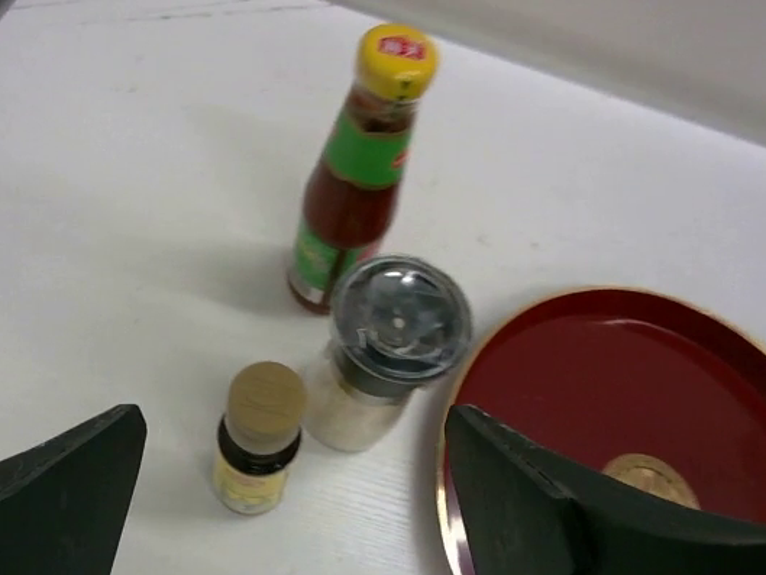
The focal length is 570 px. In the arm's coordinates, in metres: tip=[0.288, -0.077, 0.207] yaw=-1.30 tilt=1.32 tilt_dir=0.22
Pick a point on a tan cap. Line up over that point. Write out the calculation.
Tan cap: at (265, 412)
Spot straight below the gripper: (244, 528)
Offset right in the image ~ -0.003 m
Offset up in the image ~ 0.019 m
Image right, in the arm's axes = (cos(yaw), sin(yaw)) = (cos(-1.30), sin(-1.30)) = (0.267, -0.964)
Image up, in the arm's axes = (-sin(yaw), cos(yaw)) = (0.964, 0.267)
Move = offset right * image right + offset up * image up = -0.003 * (0.267, -0.964) + 0.019 * (0.964, 0.267) = (0.018, 0.008) m
Goal = tip + move = (0.288, -0.077) + (0.018, 0.008) = (0.306, -0.069) m
Distance to move = sqrt(0.018**2 + 0.008**2) = 0.01970 m
Lined up before the move (within 0.02 m)? 0.01970 < 0.02, so yes
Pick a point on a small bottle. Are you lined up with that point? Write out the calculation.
Small bottle: at (352, 189)
Spot straight below the gripper: (244, 528)
Offset right in the image ~ 0.038 m
Offset up in the image ~ 0.143 m
Image right, in the arm's axes = (cos(yaw), sin(yaw)) = (cos(-1.30), sin(-1.30)) = (0.267, -0.964)
Image up, in the arm's axes = (-sin(yaw), cos(yaw)) = (0.964, 0.267)
Move = offset right * image right + offset up * image up = 0.038 * (0.267, -0.964) + 0.143 * (0.964, 0.267) = (0.148, 0.002) m
Goal = tip + move = (0.288, -0.077) + (0.148, 0.002) = (0.436, -0.075) m
Distance to move = sqrt(0.148**2 + 0.002**2) = 0.148 m
Lined up (within 0.02 m)? 0.148 >= 0.02, so no
